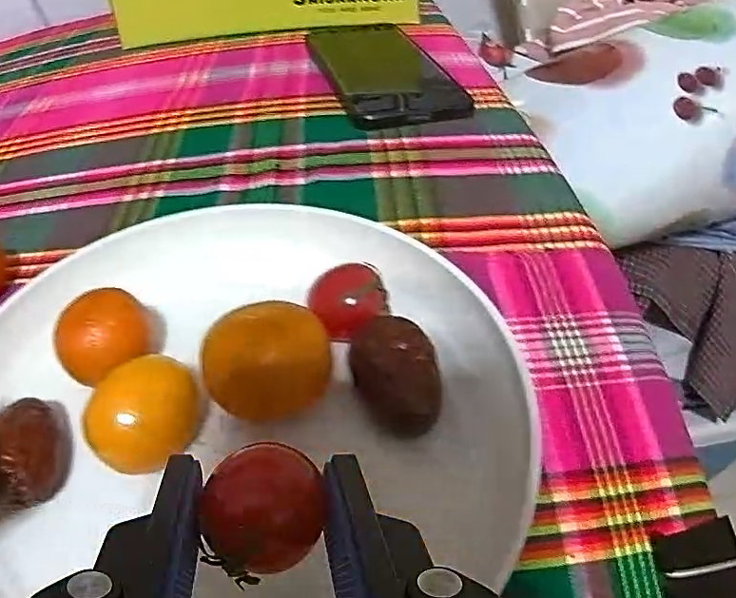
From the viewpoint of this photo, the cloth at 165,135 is 33.2 cm away.
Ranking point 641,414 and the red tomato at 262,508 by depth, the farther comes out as point 641,414.
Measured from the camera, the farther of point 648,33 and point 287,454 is point 648,33.
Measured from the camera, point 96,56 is 46.4 cm away.
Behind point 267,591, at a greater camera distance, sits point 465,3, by 53.0 cm.
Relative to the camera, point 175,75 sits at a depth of 40.5 cm.
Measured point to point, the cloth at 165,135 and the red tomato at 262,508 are 28.7 cm apart.
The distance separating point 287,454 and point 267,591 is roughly 5.6 cm.
